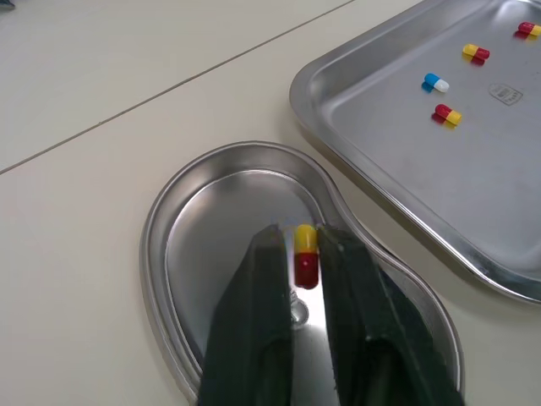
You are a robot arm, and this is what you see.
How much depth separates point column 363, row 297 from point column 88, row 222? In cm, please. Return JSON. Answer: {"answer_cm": 13.6}
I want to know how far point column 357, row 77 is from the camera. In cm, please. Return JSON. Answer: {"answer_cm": 26.4}
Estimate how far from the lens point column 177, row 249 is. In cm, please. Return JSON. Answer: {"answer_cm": 18.1}
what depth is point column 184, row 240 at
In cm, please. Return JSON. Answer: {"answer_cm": 18.5}
